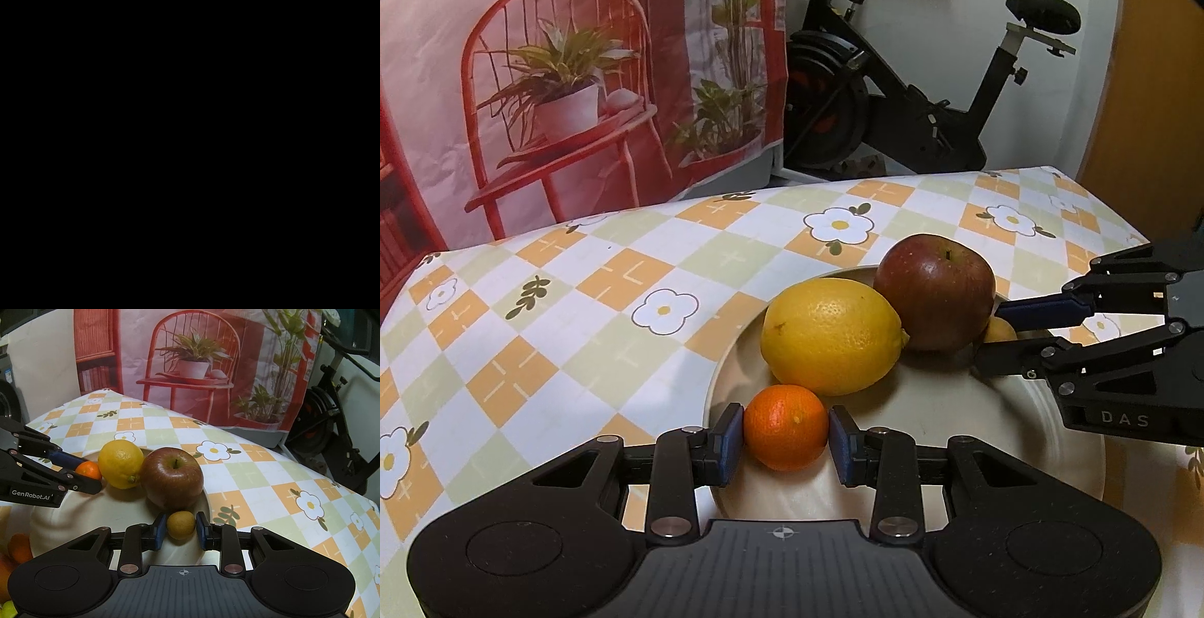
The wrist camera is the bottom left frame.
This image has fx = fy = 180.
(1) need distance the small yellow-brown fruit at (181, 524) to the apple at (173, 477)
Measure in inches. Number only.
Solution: 1.6
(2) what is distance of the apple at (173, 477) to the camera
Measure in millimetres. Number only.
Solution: 154
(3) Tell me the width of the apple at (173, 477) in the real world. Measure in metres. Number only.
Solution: 0.062
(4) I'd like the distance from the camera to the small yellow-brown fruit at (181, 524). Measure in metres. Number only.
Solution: 0.142
